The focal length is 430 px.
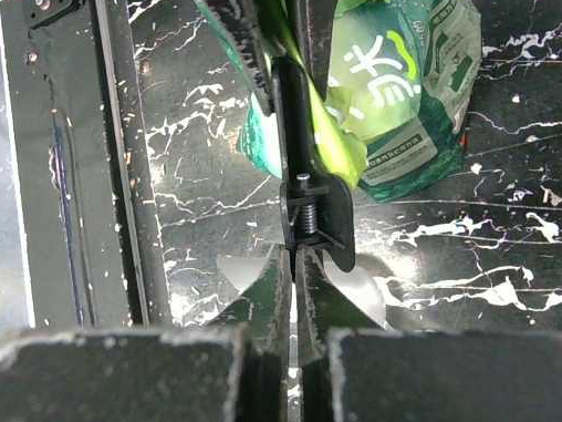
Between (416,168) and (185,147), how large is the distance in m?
0.198

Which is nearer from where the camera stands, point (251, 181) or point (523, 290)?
point (523, 290)

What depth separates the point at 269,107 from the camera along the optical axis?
0.149m

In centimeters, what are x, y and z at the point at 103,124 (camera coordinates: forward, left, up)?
(40.7, 16.5, 8.0)

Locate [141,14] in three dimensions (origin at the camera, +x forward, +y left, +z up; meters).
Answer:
(0.393, 0.127, 0.178)

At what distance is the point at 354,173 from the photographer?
148 mm

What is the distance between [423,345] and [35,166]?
48.3cm

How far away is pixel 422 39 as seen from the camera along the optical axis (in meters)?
0.186

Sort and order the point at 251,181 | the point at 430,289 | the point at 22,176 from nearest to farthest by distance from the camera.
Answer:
the point at 430,289, the point at 251,181, the point at 22,176

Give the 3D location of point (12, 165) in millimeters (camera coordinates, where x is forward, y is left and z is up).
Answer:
(456, 277, 47)

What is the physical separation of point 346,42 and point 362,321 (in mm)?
131

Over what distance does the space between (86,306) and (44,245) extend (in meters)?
0.079

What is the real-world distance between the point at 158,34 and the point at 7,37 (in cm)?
20.0

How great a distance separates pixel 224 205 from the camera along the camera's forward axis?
35.0cm

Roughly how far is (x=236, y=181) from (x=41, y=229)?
0.730 ft

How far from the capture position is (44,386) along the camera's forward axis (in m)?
0.033

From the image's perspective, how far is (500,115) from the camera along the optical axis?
0.868ft

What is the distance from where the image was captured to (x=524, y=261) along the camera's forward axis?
0.845 feet

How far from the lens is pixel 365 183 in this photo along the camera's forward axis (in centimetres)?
26.9

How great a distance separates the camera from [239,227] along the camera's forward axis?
0.344m

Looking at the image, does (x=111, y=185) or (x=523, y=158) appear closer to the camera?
(x=523, y=158)

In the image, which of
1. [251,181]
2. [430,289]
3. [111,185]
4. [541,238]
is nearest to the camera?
[541,238]

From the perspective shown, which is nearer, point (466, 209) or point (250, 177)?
point (466, 209)
